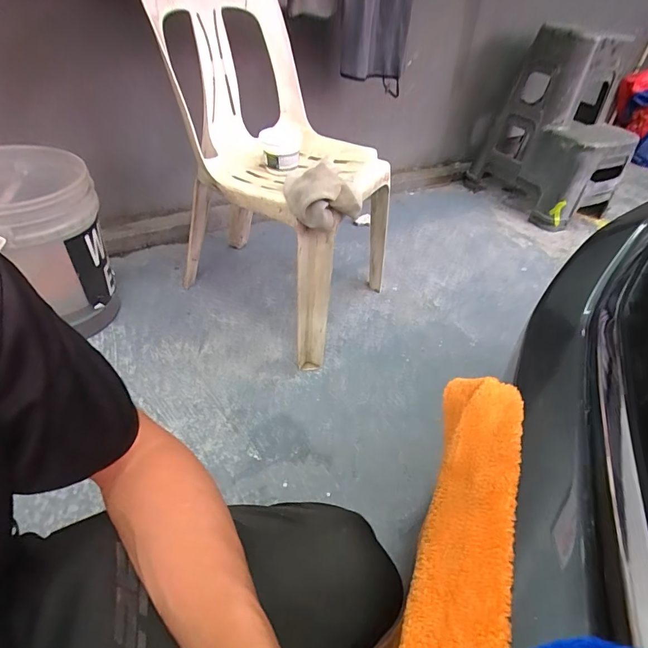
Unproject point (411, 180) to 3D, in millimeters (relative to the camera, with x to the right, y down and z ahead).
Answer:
(377, -614, 1725)

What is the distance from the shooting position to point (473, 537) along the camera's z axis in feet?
0.895

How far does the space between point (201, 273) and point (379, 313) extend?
543 mm

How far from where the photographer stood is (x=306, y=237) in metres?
0.786

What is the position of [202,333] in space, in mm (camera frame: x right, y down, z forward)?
(-320, 26, 1054)

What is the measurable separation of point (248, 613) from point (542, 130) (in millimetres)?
1682

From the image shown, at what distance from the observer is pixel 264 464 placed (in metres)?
0.810

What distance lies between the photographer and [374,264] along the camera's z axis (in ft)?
3.745

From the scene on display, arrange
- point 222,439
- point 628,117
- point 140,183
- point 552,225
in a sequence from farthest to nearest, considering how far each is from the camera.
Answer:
point 628,117 > point 552,225 > point 140,183 > point 222,439

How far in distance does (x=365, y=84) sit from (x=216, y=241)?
682 millimetres

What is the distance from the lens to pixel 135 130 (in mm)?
1251

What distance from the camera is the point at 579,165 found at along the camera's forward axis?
1.394 m

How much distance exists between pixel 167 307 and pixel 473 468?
0.990 m

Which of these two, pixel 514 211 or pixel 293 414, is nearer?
pixel 293 414

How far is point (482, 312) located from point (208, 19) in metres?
1.023

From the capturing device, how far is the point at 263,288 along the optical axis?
1191 millimetres

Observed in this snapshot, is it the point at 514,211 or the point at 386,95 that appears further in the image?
the point at 514,211

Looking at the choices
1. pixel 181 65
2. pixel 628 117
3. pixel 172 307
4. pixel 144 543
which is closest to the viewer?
pixel 144 543

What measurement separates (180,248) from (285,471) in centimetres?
82.8

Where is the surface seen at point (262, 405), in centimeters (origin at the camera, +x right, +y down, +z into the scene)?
(-13.7, 18.3, 90.0)

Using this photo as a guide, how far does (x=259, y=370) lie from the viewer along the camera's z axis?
98.5 centimetres

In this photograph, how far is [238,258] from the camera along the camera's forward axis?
1.316 meters

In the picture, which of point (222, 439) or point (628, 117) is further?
point (628, 117)
